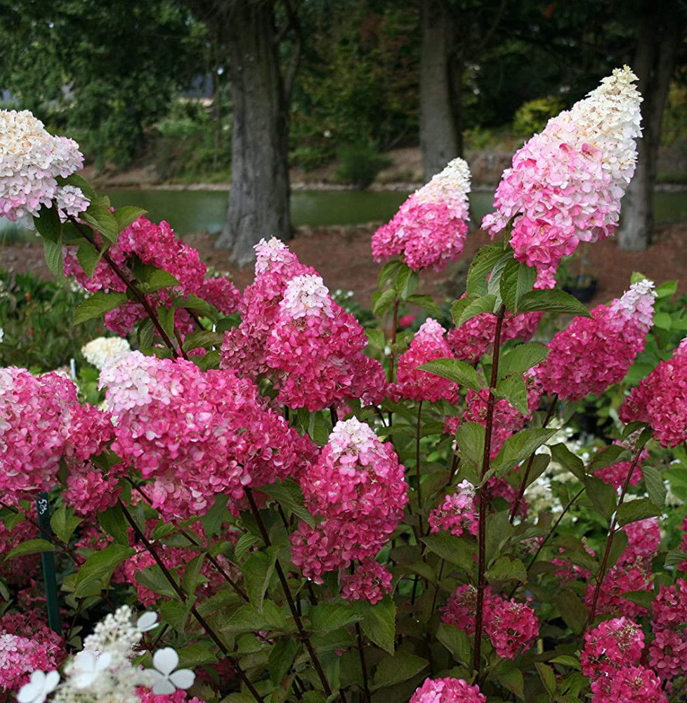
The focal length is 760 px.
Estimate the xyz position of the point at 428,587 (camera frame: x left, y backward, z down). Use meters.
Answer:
(-0.20, -1.76, 0.55)

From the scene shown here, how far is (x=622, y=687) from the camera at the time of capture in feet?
4.13

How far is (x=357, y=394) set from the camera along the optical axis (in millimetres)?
1335

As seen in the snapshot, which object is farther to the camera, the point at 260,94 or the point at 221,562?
the point at 260,94

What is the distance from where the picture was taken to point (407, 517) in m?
1.65

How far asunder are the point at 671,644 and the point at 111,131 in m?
9.09

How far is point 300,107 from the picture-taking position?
1609cm

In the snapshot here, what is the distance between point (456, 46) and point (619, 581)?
717cm

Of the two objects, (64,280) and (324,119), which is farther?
(324,119)

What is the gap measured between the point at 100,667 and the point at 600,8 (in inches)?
351

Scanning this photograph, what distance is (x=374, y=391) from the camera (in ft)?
4.53

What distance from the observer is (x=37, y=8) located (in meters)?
6.72

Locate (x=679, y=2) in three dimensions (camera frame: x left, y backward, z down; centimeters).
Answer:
(-344, -777, -357)

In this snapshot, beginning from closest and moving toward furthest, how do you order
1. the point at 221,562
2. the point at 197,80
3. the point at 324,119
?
the point at 221,562 → the point at 197,80 → the point at 324,119

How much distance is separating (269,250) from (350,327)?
0.78 feet

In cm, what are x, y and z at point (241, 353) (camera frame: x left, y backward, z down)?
(18, -135, 0)

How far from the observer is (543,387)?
1.53 meters

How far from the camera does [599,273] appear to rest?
764 cm

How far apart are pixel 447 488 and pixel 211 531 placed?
58cm

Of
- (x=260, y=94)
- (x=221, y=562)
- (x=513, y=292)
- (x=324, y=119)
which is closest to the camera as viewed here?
(x=513, y=292)

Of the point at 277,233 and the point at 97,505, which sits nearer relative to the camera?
the point at 97,505

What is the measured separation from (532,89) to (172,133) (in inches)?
336

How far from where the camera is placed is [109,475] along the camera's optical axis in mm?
1206
